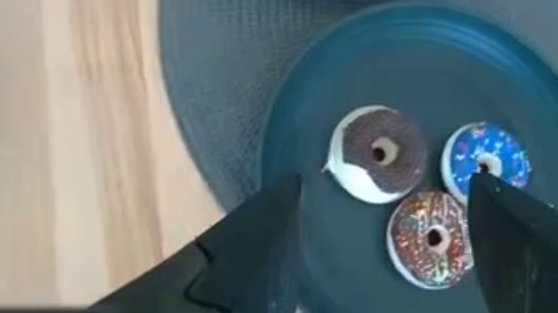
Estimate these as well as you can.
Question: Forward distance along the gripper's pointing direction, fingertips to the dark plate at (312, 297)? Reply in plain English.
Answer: Ignoring sideways offset, the dark plate at (312, 297) is ahead of the fingertips along the approach axis by 4.4 in.

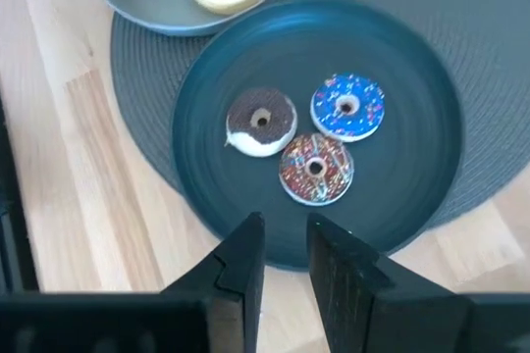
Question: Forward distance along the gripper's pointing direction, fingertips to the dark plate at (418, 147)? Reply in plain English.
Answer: Ignoring sideways offset, the dark plate at (418, 147) is ahead of the fingertips along the approach axis by 4.4 in.

